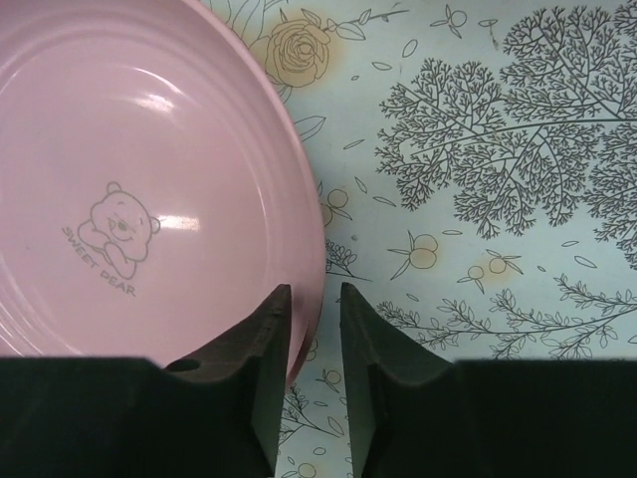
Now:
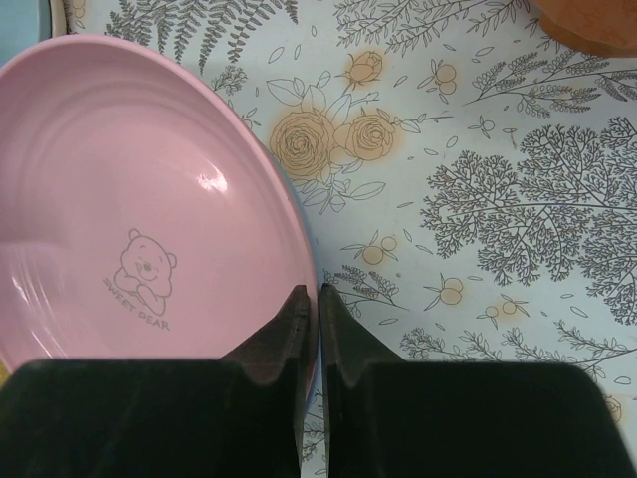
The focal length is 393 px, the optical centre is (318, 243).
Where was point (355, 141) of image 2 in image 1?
[278, 62]
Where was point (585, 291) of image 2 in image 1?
[593, 235]
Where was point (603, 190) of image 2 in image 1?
[617, 97]
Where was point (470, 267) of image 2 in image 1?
[445, 219]
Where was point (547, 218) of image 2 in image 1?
[543, 143]
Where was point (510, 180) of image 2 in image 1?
[491, 96]
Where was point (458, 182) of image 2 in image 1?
[422, 106]
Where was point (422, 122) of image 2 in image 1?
[366, 24]
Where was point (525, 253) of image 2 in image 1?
[514, 193]
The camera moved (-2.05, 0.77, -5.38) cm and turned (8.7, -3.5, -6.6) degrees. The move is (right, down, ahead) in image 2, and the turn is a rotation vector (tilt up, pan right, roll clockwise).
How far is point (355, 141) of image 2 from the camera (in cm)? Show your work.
In image 1: (278, 62)
Lens distortion: small
Corrected for the turn = (278, 62) rotated by (-8.7, 3.5, 6.6) degrees = (320, 129)
Parallax in x = 320 - 355 = -35 px
Pixels from centre = 320 - 318 = 2 px
Depth = (focal length · move right - pixels from centre · move ahead) / parallax = (393 · (-2.05) - 2 · (-5.38)) / (-35) = (-805.65 - (-10.76)) / (-35) = -794.89 / (-35) = 22.7 cm
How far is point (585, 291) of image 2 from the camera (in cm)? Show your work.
In image 1: (593, 235)
Lens distortion: small
Corrected for the turn = (593, 235) rotated by (-8.7, 3.5, 6.6) degrees = (630, 331)
Parallax in x = 630 - 585 = 45 px
Pixels from centre = 630 - 318 = 312 px
Depth = (focal length · move right - pixels from centre · move ahead) / parallax = (393 · (-2.05) - 312 · (-5.38)) / 45 = (-805.65 - (-1678.56)) / 45 = 872.91 / 45 = 19.4 cm
